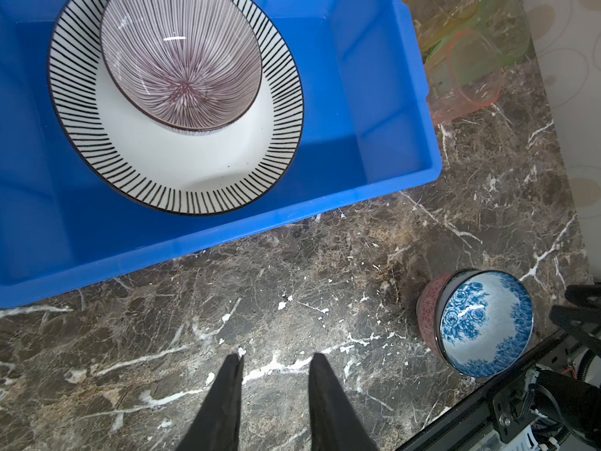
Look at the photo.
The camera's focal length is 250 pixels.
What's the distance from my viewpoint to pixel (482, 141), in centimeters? About 44.7 cm.
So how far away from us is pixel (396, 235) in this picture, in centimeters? About 36.5 cm.
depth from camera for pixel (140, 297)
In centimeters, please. About 23.3 cm.
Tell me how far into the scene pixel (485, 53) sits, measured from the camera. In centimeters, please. About 32.5 cm.
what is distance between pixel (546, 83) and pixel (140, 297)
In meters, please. About 0.822 m.
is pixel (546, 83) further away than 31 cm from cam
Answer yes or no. Yes.
